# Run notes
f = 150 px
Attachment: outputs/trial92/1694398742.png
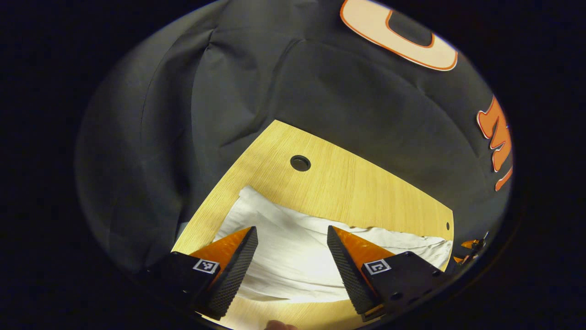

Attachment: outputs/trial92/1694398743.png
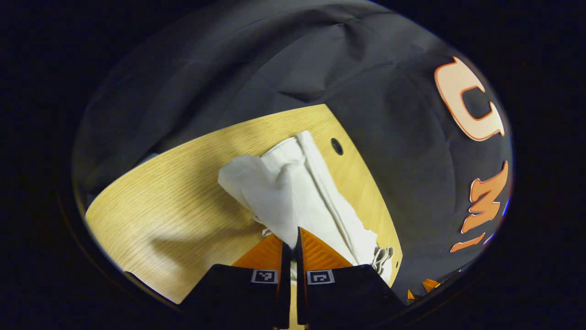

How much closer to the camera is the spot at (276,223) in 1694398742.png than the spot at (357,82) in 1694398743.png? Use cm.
10.6 cm

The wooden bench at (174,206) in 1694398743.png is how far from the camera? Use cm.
10.1 cm

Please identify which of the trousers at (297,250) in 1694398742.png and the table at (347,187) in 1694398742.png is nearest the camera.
the trousers

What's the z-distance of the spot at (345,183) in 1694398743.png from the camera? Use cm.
33.6 cm

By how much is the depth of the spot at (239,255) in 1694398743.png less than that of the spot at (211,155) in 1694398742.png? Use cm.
26.9 cm

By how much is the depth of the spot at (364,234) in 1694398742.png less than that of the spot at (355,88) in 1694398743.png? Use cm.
9.9 cm

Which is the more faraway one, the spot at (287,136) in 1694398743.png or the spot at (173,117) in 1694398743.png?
the spot at (173,117) in 1694398743.png

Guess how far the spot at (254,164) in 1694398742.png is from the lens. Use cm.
34.1 cm

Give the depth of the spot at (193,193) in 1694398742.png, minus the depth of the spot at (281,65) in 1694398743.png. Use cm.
25.3 cm

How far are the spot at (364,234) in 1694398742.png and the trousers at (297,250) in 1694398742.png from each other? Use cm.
16.6 cm

